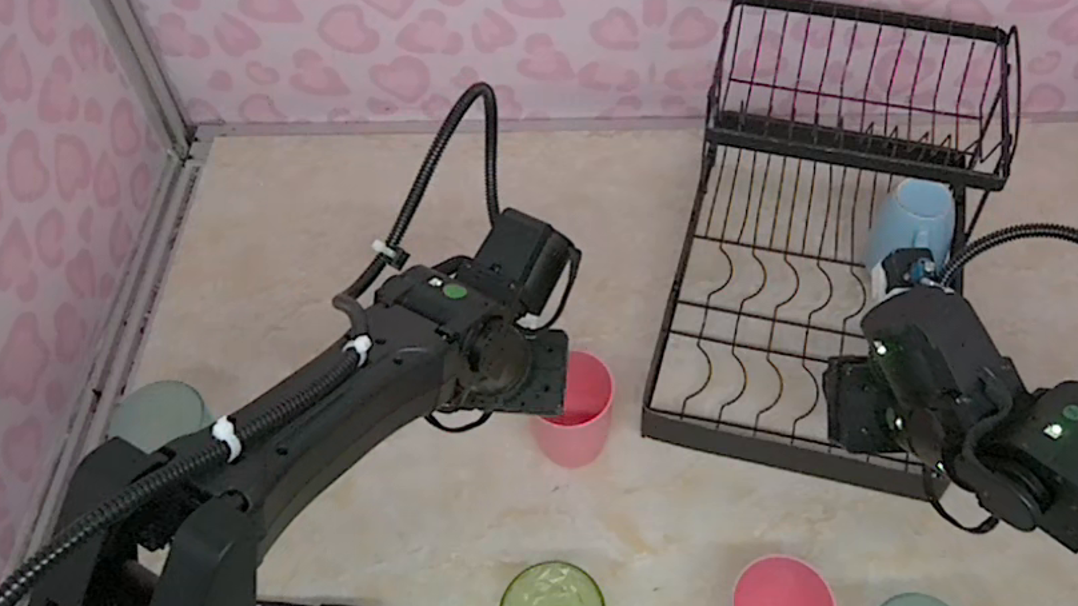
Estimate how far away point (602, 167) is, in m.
1.20
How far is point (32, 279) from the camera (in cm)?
98.0
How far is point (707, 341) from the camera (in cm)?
100.9
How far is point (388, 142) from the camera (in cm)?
121.5
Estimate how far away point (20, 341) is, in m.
0.96
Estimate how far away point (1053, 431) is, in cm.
55.7
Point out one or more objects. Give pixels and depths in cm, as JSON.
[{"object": "black wire dish rack", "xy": [857, 151], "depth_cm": 87.0}]
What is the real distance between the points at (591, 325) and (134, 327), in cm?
49.6
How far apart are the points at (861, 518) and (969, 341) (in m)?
0.37
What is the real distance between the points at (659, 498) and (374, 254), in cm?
38.6
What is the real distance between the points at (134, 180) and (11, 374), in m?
0.30
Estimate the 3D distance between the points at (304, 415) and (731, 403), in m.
0.54
